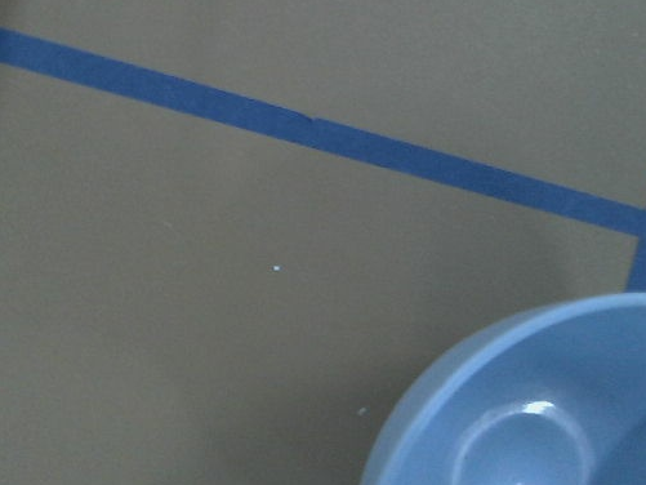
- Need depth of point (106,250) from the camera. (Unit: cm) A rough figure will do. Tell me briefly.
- It's 19 centimetres away.
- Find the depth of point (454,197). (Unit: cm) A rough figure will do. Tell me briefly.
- 21 centimetres, roughly.
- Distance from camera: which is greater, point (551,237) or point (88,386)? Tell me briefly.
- Point (551,237) lies farther out.
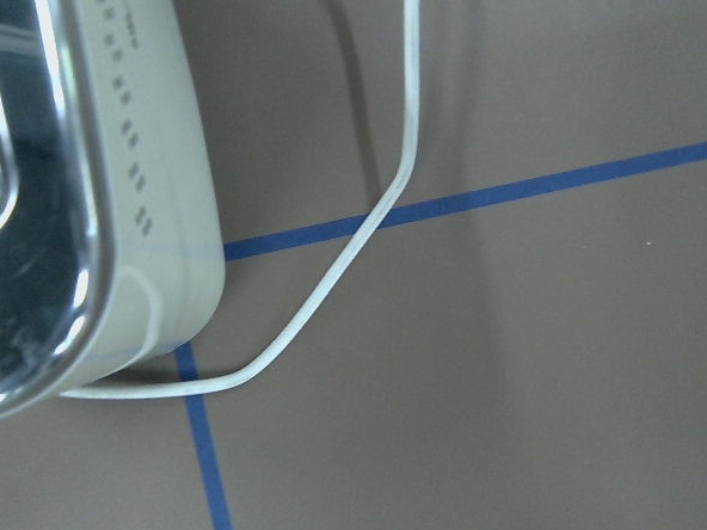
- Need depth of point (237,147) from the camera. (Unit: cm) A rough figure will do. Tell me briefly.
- It's 31 centimetres away.
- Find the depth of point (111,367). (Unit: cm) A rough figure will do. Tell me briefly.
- 18 centimetres, roughly.
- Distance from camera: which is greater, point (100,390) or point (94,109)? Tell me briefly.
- Point (100,390) lies farther out.
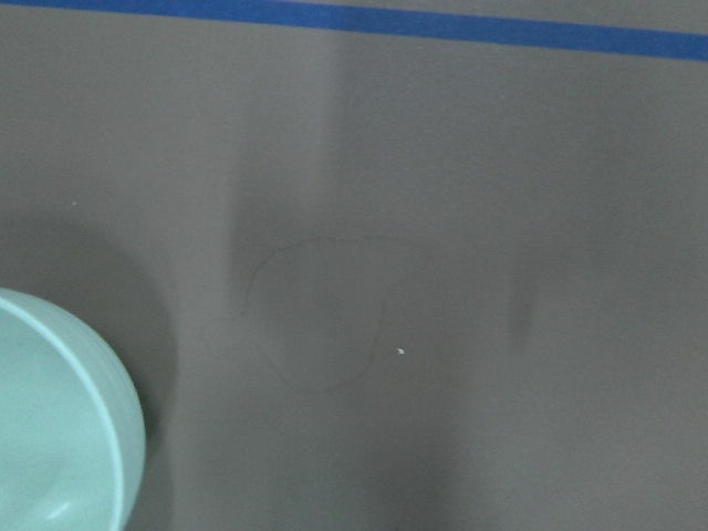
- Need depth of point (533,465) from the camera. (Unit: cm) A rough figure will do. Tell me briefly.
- It's 22 centimetres away.
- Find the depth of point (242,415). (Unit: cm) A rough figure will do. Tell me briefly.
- 24 centimetres, roughly.
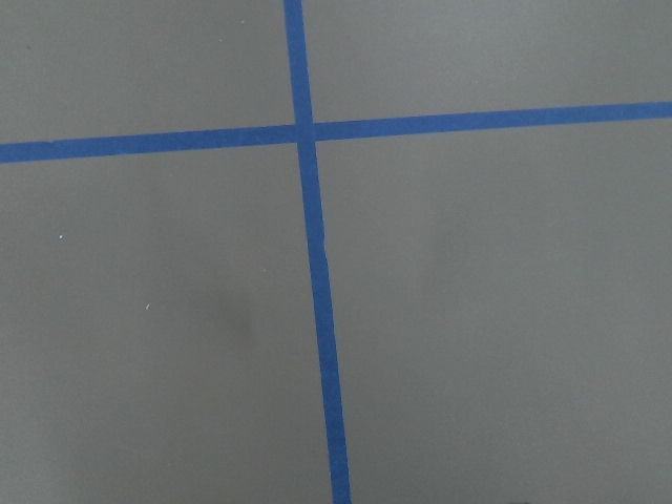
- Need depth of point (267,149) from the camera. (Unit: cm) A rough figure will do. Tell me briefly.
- It's 26 centimetres away.
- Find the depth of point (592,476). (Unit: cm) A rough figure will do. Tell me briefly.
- 28 centimetres, roughly.
